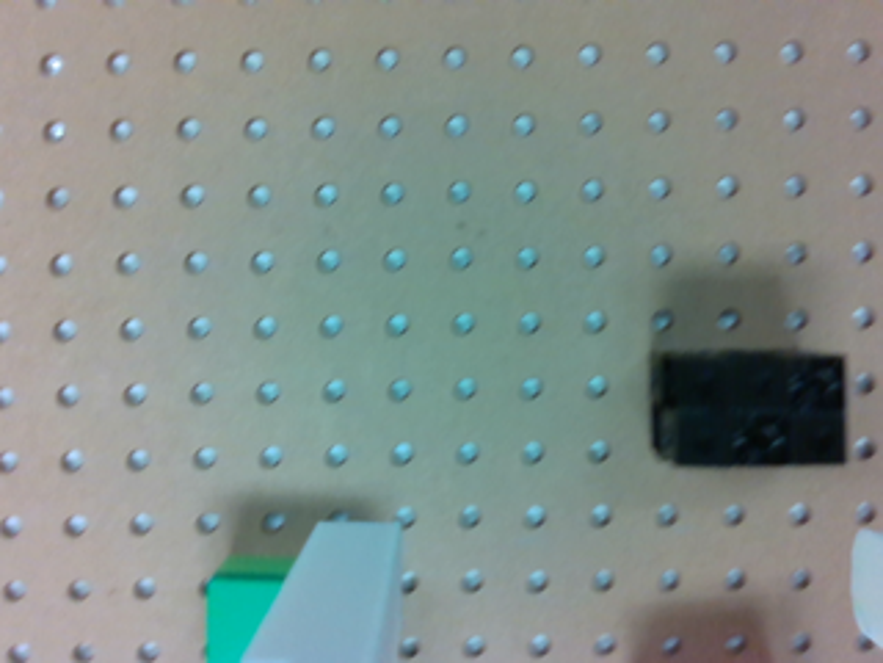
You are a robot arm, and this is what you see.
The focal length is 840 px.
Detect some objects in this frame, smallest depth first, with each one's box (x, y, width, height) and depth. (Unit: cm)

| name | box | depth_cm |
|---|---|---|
| black plastic block | [651, 351, 193, 116] | 28.8 |
| green block | [207, 555, 88, 108] | 29.6 |

